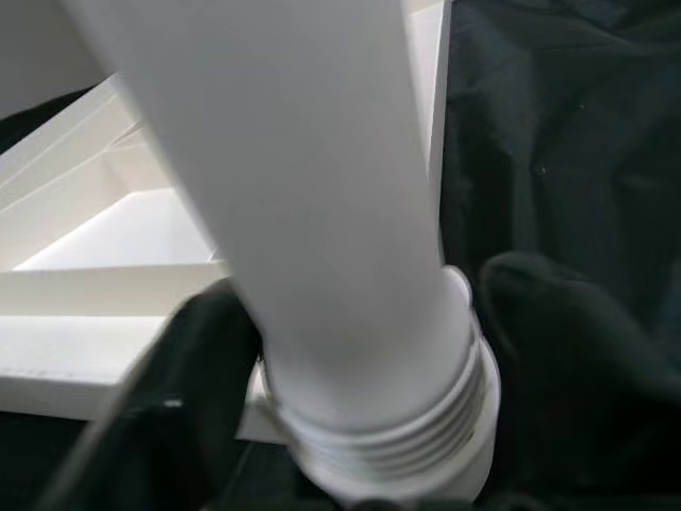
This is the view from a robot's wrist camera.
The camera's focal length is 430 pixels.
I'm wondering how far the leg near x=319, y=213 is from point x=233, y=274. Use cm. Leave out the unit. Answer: 2.2
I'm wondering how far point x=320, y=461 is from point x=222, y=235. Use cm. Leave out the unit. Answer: 5.0
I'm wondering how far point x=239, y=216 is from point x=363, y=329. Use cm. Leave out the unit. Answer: 2.7
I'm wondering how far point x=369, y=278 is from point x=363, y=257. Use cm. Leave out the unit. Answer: 0.4
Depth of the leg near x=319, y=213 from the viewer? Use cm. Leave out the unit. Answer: 6.0
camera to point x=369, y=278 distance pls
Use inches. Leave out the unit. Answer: 2.6
